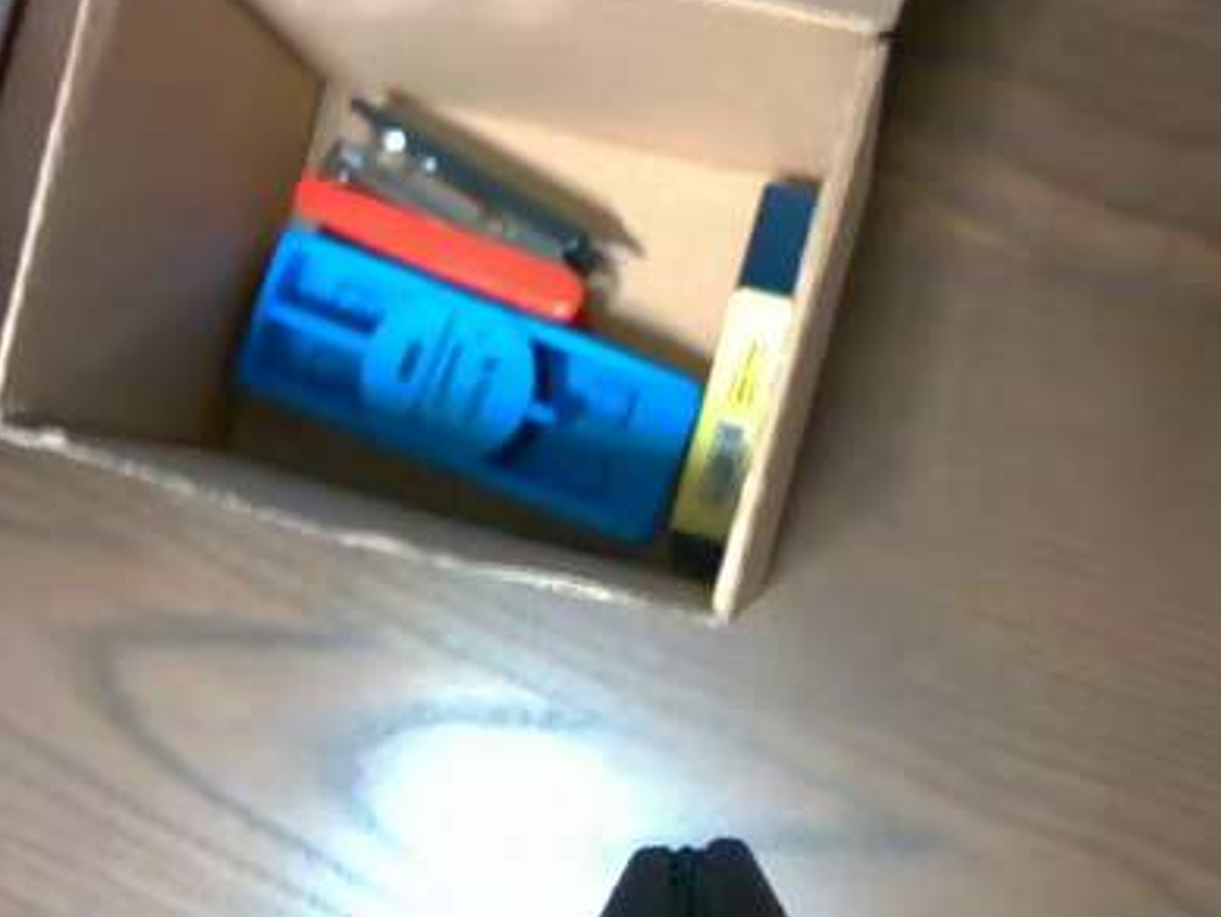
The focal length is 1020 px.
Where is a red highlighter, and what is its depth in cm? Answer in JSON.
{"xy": [422, 243], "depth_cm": 31.3}
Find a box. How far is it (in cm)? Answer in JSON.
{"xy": [673, 92], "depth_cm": 27.9}
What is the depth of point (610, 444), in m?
0.318
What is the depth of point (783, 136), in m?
0.286
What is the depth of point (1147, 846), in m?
0.308
